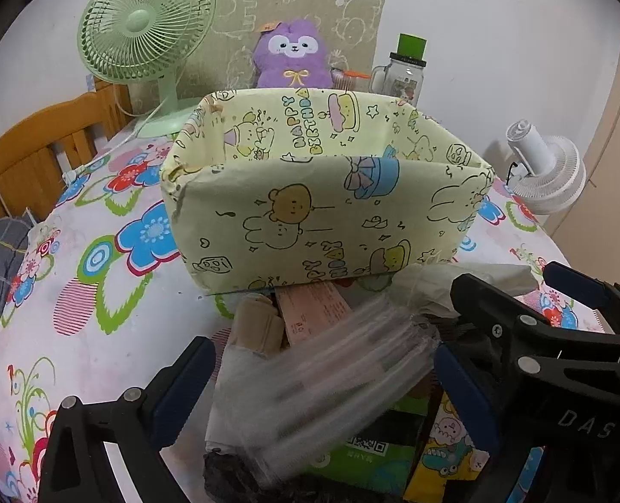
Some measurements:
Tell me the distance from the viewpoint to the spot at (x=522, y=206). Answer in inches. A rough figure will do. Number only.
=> 12
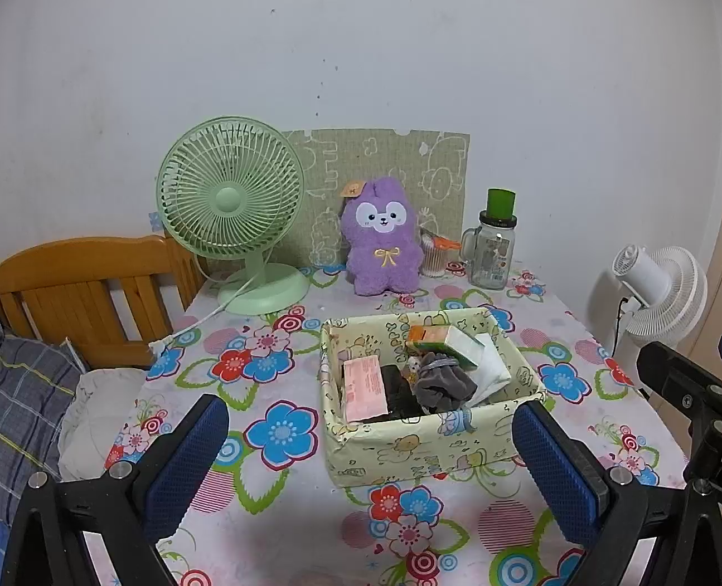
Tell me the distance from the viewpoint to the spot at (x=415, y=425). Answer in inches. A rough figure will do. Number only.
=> 10
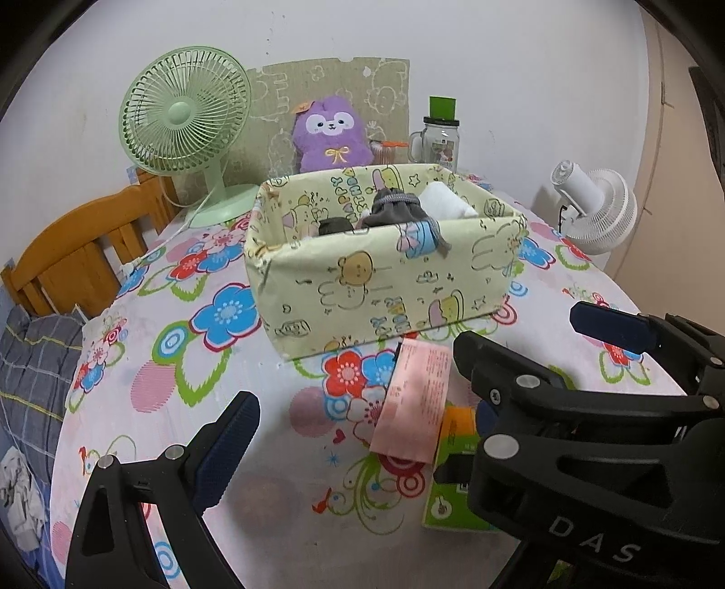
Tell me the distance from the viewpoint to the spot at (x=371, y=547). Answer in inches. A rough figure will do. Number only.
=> 5
